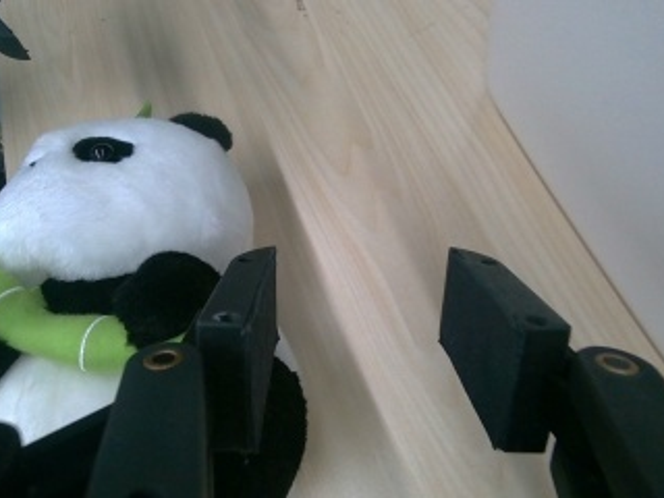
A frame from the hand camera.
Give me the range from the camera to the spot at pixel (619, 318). Approx. 22.2 cm
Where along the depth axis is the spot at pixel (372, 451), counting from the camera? Approx. 22.3 cm
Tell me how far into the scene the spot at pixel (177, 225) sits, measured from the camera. Approx. 18.7 cm
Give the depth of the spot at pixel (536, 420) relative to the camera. Approx. 7.5 cm
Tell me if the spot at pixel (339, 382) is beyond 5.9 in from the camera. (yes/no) Yes
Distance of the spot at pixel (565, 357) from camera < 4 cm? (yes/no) No
